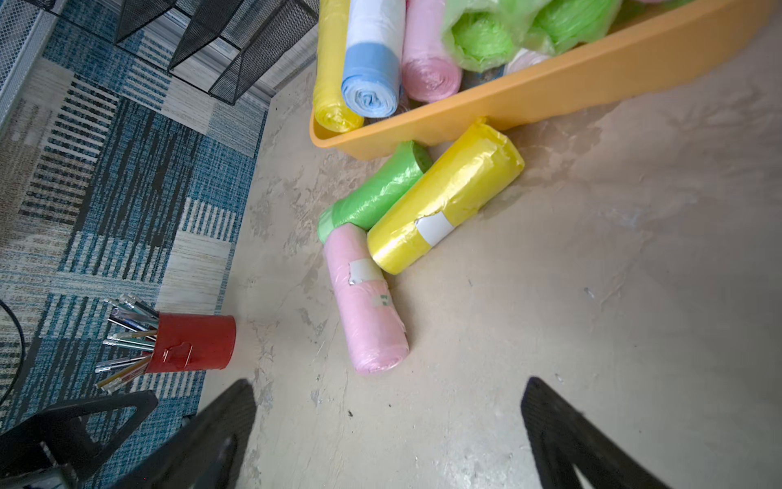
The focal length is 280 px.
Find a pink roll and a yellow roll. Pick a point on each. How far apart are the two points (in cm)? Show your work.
Pink roll: pixel (378, 349), depth ≈ 21.9 cm
Yellow roll: pixel (482, 164), depth ≈ 19.4 cm
Offset in the image plane ≈ 15.0 cm
Depth offset = 21.9 − 19.4 = 2.5 cm
Distance = √(offset in the image plane² + depth offset²) = √(15.0² + 2.5²) = 15.2 cm
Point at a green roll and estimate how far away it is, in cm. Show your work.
Pixel: (365, 206)
Edge pixels: (321, 242), (425, 149)
Apparent size = √((425 − 321)² + (242 − 149)²) = 140 px
Actual size ≈ 15.0 cm
Depth = focal length × actual size / apparent size = 280 × 15.0 / 140 = 30.0 cm
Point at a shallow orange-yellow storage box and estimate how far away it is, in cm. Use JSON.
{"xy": [669, 46], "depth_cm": 12.8}
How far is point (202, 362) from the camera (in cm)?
47.1
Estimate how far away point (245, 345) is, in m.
0.47
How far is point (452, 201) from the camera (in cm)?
20.9
